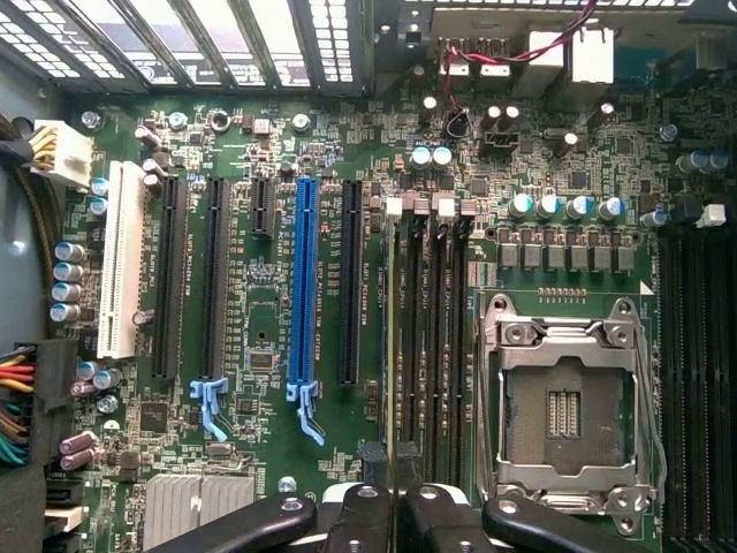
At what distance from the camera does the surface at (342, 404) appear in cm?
Roughly 20.2 cm
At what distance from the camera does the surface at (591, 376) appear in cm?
Roughly 19.9 cm
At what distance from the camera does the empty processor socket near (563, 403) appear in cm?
Roughly 19.9 cm
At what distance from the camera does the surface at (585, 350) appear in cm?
Roughly 19.5 cm
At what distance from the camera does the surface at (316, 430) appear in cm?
Roughly 20.2 cm
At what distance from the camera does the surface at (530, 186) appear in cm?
Roughly 20.8 cm
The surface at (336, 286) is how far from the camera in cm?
Roughly 20.7 cm
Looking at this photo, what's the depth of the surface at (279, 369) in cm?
Roughly 20.4 cm
